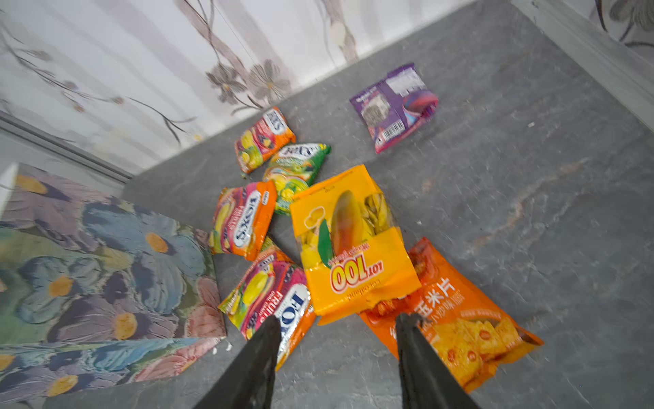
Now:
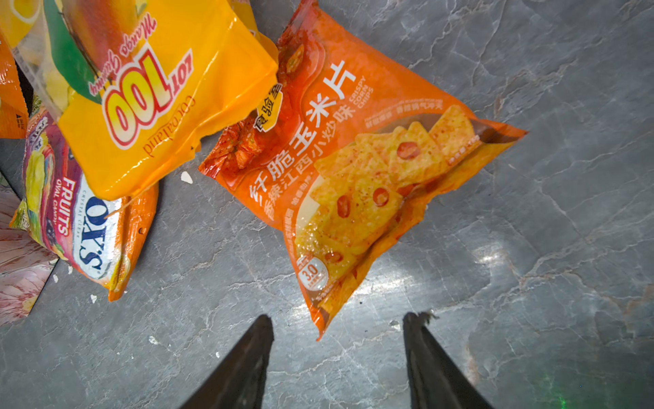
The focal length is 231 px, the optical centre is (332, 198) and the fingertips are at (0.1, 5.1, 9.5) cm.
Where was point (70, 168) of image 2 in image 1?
[282, 287]
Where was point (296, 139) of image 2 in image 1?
[418, 308]
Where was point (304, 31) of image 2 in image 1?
[425, 255]
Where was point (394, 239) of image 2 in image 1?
[478, 383]
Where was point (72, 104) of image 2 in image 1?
[317, 266]
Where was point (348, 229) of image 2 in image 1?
[453, 369]
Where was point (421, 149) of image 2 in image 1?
[492, 336]
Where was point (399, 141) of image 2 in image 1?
[479, 328]
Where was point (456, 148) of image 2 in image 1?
[510, 340]
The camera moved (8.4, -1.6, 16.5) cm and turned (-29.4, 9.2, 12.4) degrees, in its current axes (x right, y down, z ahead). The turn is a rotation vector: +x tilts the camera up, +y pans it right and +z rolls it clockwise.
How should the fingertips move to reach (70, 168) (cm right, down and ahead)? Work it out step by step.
Match in image 1: (282, 287)
Lens distortion: small
With the camera's turn undone = (282, 287) rotated by (29.4, -9.2, -12.4) degrees = (253, 178)
Disparity in x = 253 − 70 = 183 px
Pixels from centre = 253 − 332 = -79 px
Depth = (focal length × move right − pixels from centre × move ahead) ÷ disparity = (231 × 8.4 − (-79) × 16.5) ÷ 183 = (1940.4 − (-1303.5)) ÷ 183 = 3243.9 ÷ 183 = 17.7 cm
Right of the camera ≈ -20.2 cm
Down from the camera ≈ -2.2 cm
From the fingertips = (right, down, depth) − fingertips = (-20.2, -2.2, 17.7) − (0.1, 5.1, 9.5) = (-20.3, -7.3, 8.2) cm
Is that point where the fingertips would close? no
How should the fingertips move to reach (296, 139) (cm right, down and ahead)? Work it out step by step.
Match in image 1: (418, 308)
Lens distortion: small
With the camera's turn undone = (418, 308) rotated by (29.4, -9.2, -12.4) degrees = (379, 167)
Disparity in x = 379 − 296 = 83 px
Pixels from centre = 379 − 332 = 47 px
Depth = (focal length × move right − pixels from centre × move ahead) ÷ disparity = (231 × 8.4 − 47 × 16.5) ÷ 83 = (1940.4 − 775.5) ÷ 83 = 1164.9 ÷ 83 = 14.0 cm
Right of the camera ≈ -2.2 cm
Down from the camera ≈ -3.3 cm
From the fingertips = (right, down, depth) − fingertips = (-2.2, -3.3, 14.0) − (0.1, 5.1, 9.5) = (-2.3, -8.4, 4.5) cm
Is that point where the fingertips would close? no
